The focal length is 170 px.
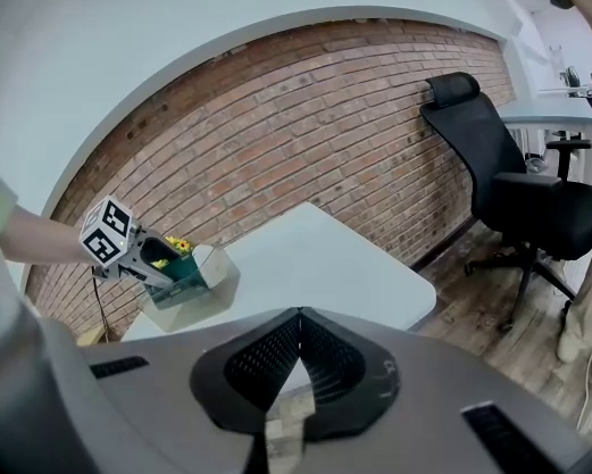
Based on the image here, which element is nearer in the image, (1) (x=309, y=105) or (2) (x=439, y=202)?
(1) (x=309, y=105)

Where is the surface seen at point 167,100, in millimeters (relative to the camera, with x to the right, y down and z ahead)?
(-511, -528, 471)

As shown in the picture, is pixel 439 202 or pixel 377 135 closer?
pixel 377 135

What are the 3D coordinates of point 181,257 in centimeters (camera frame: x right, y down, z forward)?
(-22.7, 4.2, 30.7)

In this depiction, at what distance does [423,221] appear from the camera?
2.768ft

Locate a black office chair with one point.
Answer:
(511,185)

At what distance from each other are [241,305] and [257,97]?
0.69m

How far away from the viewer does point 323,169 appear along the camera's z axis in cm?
66.7

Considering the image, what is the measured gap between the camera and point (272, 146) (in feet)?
1.99

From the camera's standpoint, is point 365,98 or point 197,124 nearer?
point 197,124

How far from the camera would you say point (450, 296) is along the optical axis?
2.380 feet

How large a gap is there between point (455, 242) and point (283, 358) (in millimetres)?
1438

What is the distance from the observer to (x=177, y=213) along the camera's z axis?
62.8 centimetres

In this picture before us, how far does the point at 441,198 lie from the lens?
2.678 feet

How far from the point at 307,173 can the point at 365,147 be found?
0.29m

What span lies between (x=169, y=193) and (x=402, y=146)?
1058mm

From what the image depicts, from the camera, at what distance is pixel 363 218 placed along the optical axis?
77.0 centimetres

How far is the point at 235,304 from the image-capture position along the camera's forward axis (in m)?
0.31
